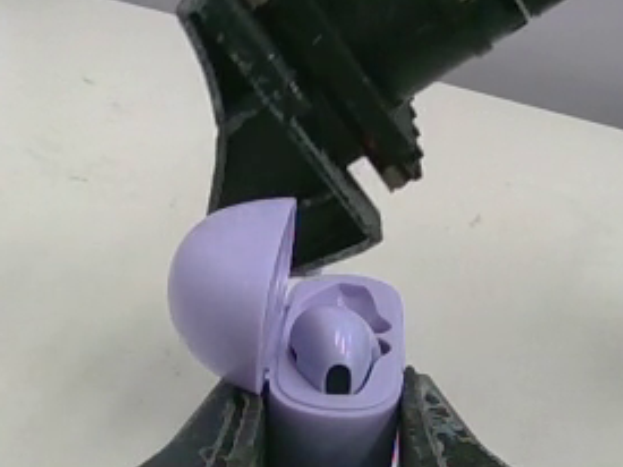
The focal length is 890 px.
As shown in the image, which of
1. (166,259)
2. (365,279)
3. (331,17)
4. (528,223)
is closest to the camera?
(365,279)

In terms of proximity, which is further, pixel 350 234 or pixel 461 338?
pixel 461 338

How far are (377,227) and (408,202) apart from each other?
11.48 inches

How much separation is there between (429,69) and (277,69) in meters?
0.055

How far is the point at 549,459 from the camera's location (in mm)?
412

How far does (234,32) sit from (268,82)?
18mm

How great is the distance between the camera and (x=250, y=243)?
5.25 inches

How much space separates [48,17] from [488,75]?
0.397 metres

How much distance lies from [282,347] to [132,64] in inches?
25.54

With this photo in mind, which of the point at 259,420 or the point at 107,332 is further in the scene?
the point at 107,332

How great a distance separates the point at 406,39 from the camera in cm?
29.5

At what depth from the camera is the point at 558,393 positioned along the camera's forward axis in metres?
0.451

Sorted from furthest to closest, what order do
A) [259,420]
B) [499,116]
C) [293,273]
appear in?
[499,116], [293,273], [259,420]

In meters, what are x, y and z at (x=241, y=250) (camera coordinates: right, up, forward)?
(-0.010, -0.003, 0.132)

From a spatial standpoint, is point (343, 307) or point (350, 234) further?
point (350, 234)

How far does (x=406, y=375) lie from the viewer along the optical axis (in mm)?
139

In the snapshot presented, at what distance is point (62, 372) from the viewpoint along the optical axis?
437 millimetres

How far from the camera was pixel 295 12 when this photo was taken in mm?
283

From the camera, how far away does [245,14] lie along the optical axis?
278mm

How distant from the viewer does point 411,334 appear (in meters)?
0.483

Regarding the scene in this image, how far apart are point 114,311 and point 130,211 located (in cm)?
9.9

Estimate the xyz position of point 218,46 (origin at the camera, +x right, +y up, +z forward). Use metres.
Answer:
(-0.029, 0.058, 0.280)

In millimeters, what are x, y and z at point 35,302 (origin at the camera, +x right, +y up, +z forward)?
(-149, -38, 481)
